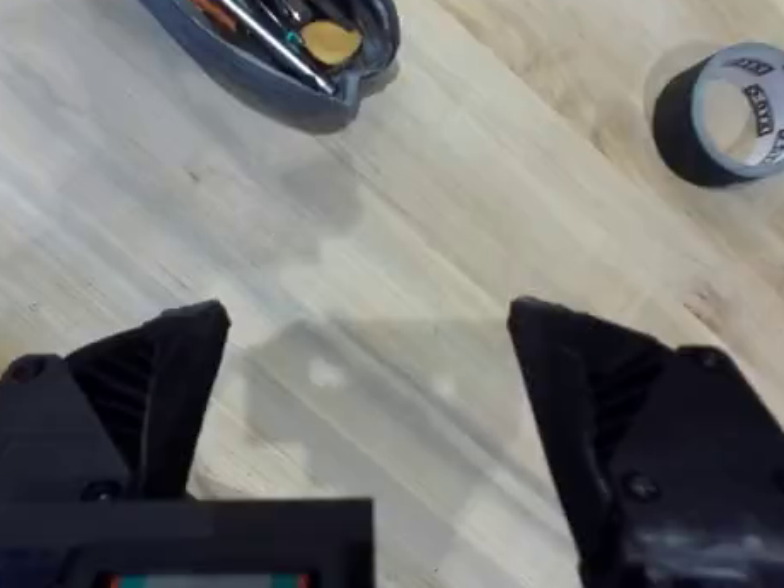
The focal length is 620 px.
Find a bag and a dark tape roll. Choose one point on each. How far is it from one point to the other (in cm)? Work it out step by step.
Bag: pixel (251, 77), depth ≈ 41.2 cm
Dark tape roll: pixel (755, 67), depth ≈ 44.4 cm
Offset in the image plane ≈ 35.4 cm
Depth offset = 44.4 − 41.2 = 3.2 cm
Total distance = √(offset in the image plane² + depth offset²) = √(35.4² + 3.2²) = 35.5 cm
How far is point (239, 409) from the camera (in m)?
0.44
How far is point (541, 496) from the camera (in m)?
0.46
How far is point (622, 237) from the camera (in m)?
0.47
